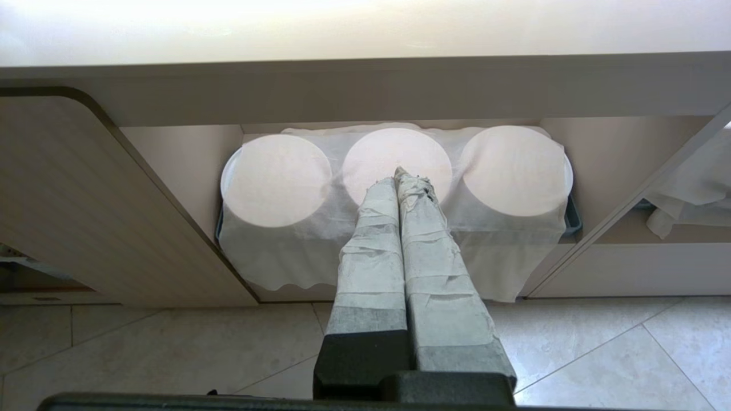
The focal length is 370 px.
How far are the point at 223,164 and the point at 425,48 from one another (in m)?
0.601

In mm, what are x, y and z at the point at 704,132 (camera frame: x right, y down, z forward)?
(484, -108, 515)

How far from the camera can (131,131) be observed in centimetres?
50.4

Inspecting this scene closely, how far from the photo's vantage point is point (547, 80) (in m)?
0.407

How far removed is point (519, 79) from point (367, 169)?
0.456 meters

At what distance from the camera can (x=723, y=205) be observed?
0.824 metres

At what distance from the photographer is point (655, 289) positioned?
111.4 centimetres

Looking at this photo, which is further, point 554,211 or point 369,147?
point 369,147

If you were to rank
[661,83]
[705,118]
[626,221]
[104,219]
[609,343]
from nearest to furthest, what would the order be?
[661,83] → [705,118] → [104,219] → [626,221] → [609,343]

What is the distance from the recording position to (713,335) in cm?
110.7

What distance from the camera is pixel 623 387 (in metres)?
1.020

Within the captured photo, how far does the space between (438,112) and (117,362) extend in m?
1.185

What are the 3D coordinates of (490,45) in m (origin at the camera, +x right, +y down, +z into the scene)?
(0.131, -0.171, 0.384)

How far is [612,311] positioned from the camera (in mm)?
1140

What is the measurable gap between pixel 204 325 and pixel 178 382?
0.168 meters

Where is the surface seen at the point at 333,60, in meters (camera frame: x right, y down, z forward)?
(-0.035, -0.153, 0.378)

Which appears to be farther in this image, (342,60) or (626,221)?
(626,221)

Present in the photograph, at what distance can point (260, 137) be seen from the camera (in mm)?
930

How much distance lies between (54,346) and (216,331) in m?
0.493

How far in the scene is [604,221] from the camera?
0.725 m

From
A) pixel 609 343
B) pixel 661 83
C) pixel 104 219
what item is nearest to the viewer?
pixel 661 83

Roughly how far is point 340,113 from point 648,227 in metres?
0.818

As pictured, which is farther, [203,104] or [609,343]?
[609,343]
